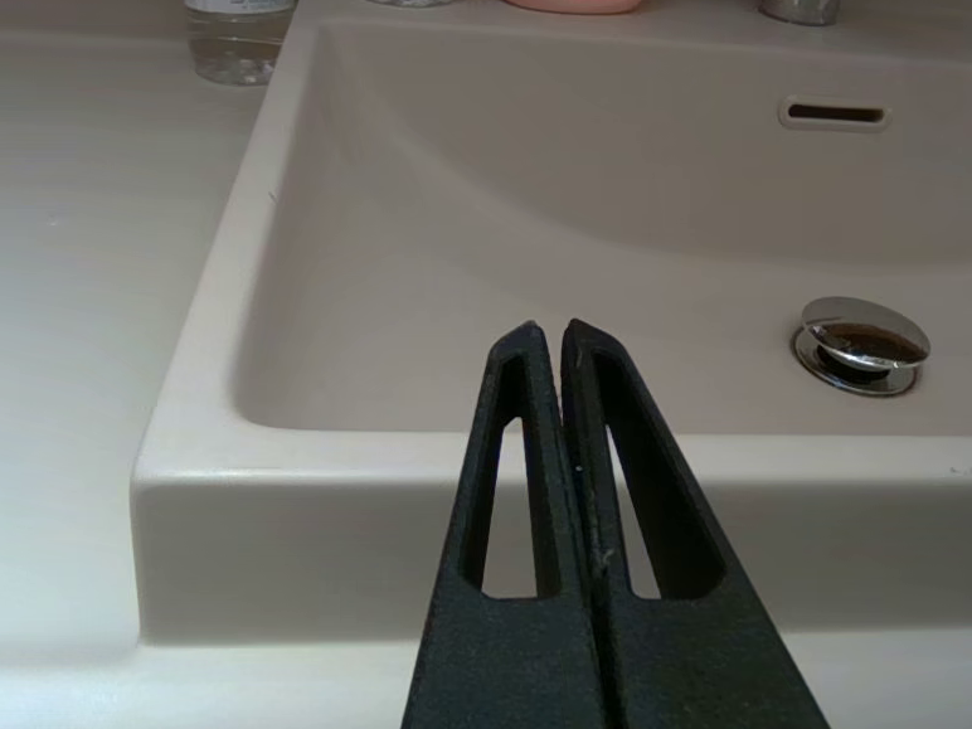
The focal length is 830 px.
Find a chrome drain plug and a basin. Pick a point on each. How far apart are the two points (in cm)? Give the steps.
Chrome drain plug: at (863, 349), depth ~ 41.0 cm
Basin: at (521, 166), depth ~ 45.5 cm
Gap in the image plane ~ 19.7 cm
Depth gap = 45.5 - 41.0 = 4.5 cm
Total distance = sqrt(gap in the image plane**2 + depth gap**2) = sqrt(19.7**2 + 4.5**2) = 20.2 cm
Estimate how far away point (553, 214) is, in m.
0.466
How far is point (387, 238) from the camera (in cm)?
37.3
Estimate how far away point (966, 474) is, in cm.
18.4
